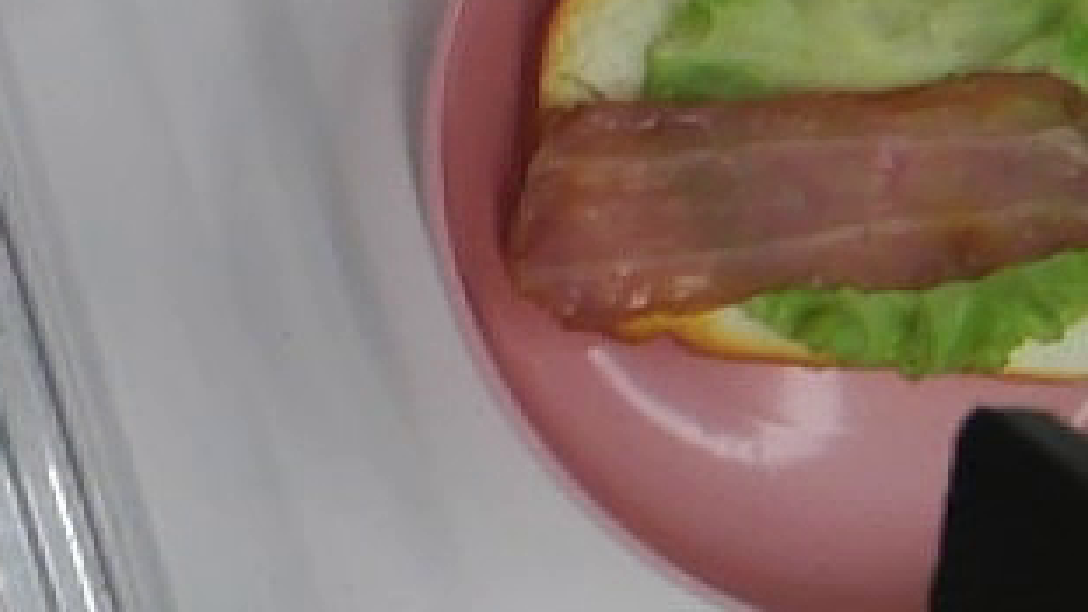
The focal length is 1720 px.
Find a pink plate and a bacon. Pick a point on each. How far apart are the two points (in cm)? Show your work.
Pink plate: at (774, 480), depth ≈ 39.9 cm
Bacon: at (666, 208), depth ≈ 37.7 cm
Difference across the image ≈ 7.1 cm
Depth difference = 39.9 − 37.7 = 2.2 cm
Distance = √(difference across the image² + depth difference²) = √(7.1² + 2.2²) = 7.4 cm
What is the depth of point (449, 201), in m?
0.383
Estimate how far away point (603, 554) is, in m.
0.399
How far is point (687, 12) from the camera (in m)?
0.388
